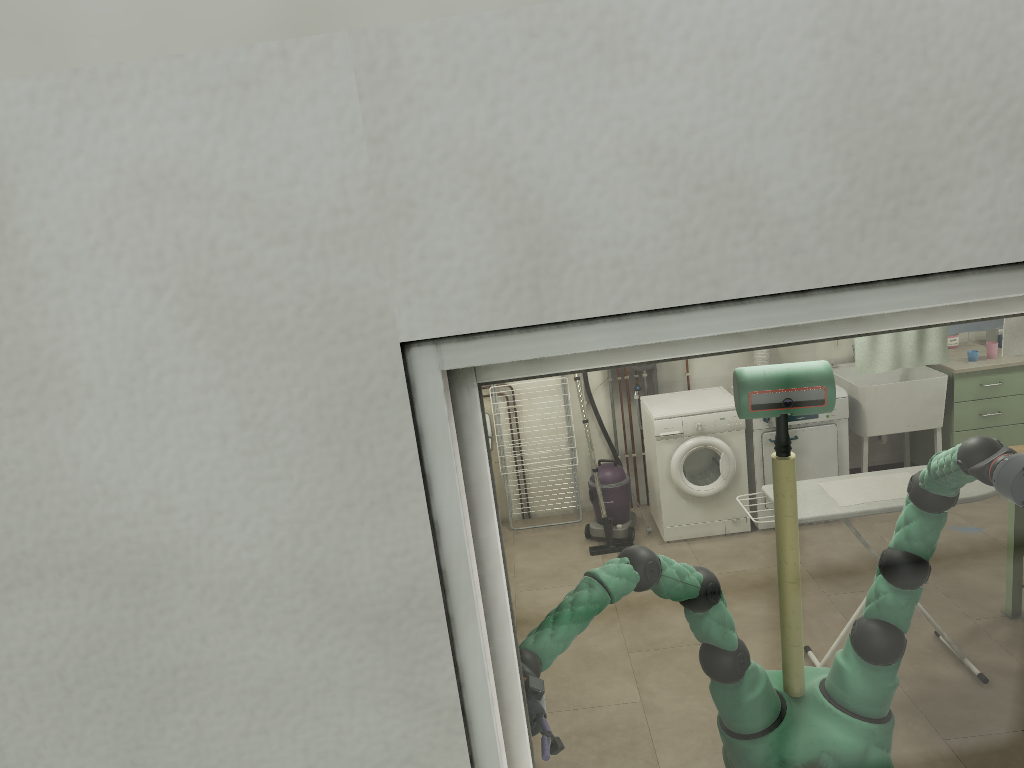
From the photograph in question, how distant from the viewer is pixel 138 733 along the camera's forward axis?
0.989m

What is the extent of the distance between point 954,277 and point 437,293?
58.7 centimetres

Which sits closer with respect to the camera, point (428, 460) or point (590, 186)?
point (590, 186)

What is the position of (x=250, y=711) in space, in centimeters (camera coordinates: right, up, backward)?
(-33.6, -42.0, -98.3)

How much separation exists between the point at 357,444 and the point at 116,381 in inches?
11.11

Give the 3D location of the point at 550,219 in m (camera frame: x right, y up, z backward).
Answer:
(0.042, 0.180, -0.839)

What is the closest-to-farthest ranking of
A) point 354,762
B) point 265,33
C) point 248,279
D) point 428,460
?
1. point 265,33
2. point 248,279
3. point 428,460
4. point 354,762

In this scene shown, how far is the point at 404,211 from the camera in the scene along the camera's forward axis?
0.835 metres

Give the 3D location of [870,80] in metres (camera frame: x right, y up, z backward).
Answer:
(0.378, 0.320, -0.809)

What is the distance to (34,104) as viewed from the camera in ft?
2.639

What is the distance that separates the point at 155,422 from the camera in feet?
2.918

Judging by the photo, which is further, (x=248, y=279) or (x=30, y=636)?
(x=30, y=636)

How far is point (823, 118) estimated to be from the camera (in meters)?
0.818

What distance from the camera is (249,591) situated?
37.11 inches

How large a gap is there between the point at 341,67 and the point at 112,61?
0.237 metres

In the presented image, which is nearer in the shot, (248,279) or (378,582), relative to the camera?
(248,279)

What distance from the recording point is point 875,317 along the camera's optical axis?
942 mm

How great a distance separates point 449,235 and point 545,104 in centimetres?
17.1

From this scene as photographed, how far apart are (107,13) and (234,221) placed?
0.236 m

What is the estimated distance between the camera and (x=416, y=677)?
0.974m

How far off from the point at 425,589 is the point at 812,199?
2.096 ft

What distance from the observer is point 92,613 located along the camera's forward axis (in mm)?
947

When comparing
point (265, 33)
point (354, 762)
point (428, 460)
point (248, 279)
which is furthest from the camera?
point (354, 762)
